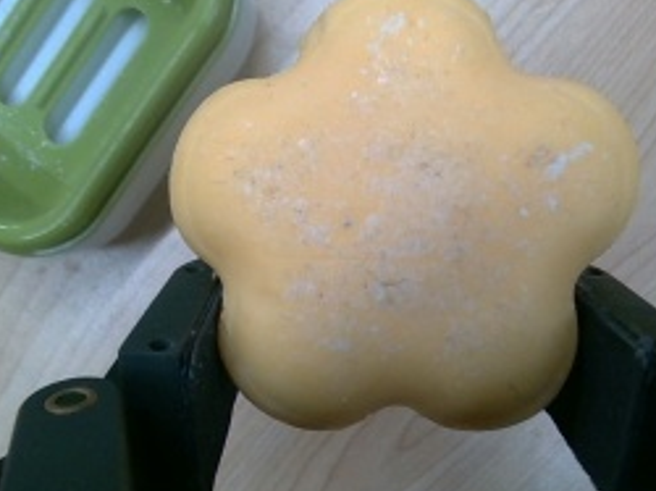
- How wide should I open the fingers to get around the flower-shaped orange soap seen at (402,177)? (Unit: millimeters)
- About 60mm, judging by the image.
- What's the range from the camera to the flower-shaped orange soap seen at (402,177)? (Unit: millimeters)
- 71mm, roughly.
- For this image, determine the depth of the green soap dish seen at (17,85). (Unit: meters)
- The green soap dish seen at (17,85) sits about 0.158m away.
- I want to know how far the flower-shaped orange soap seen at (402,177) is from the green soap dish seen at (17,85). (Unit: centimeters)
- Close to 13.6cm.
